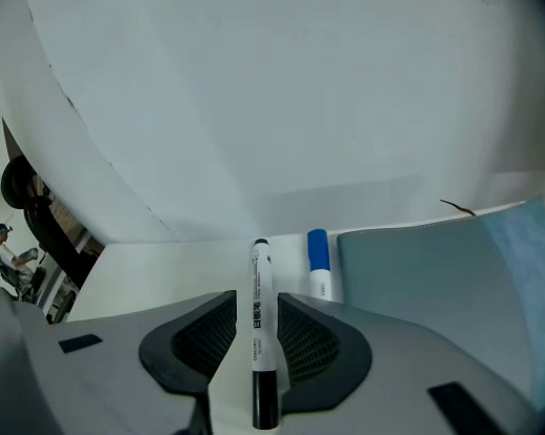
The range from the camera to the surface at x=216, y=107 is 8.6 cm.
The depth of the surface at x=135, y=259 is 21.4 cm.
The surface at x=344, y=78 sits 7.0 cm from the camera.
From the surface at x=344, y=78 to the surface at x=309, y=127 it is 3.7 cm.
